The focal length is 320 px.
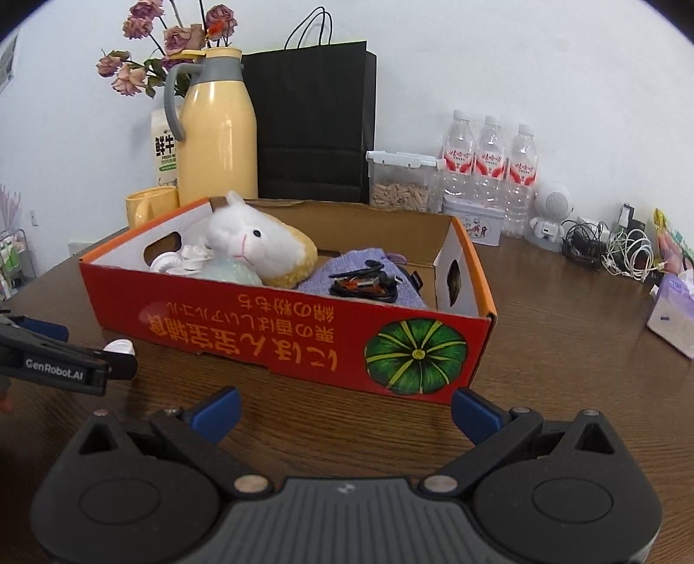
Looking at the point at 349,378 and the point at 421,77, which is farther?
the point at 421,77

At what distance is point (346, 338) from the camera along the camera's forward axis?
185 millimetres

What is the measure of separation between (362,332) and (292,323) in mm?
41

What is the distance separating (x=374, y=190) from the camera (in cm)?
50.9

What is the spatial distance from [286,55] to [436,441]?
0.617 m

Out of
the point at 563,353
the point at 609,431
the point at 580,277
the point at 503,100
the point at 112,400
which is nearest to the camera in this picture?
the point at 609,431

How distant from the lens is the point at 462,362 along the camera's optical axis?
178 mm

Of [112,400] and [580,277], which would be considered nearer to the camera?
[112,400]

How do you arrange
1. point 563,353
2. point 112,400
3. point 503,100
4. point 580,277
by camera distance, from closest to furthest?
point 112,400 → point 563,353 → point 580,277 → point 503,100

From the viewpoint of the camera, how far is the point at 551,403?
20.0cm

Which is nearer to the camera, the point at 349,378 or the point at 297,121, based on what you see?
the point at 349,378

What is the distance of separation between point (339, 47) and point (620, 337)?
1.931ft

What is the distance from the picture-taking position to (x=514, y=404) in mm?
202

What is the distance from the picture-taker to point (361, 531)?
44 mm

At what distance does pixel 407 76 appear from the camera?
494mm

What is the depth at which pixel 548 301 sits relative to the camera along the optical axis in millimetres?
340

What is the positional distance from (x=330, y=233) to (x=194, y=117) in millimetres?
284

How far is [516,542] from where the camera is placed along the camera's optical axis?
3.6 cm

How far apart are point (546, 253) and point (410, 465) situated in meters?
0.517

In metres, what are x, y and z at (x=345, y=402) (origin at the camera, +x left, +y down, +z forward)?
(0.002, 0.057, 0.201)

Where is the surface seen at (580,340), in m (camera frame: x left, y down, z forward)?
(-0.241, 0.028, 0.272)

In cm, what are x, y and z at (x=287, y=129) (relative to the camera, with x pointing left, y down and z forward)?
(10.8, -32.8, 50.4)

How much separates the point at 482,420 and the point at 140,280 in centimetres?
22.6
